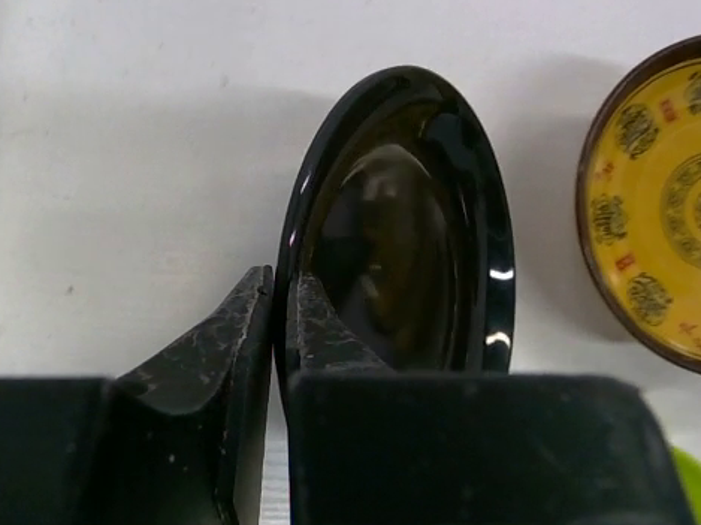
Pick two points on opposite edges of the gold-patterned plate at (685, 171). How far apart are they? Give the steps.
Real size ≈ 13.7 cm
Opposite edges: (685, 41), (685, 367)
Size in pixels = 367 − 41 = 326 px
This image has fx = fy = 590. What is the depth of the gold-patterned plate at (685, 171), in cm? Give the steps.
Depth = focal length × real size / size in pixels = 590 × 13.7 / 326 = 24.8 cm
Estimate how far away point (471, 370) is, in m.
0.19
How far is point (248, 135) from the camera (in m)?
0.27
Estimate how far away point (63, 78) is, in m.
0.26
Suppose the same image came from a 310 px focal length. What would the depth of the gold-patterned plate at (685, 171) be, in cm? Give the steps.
Depth = focal length × real size / size in pixels = 310 × 13.7 / 326 = 13.0 cm
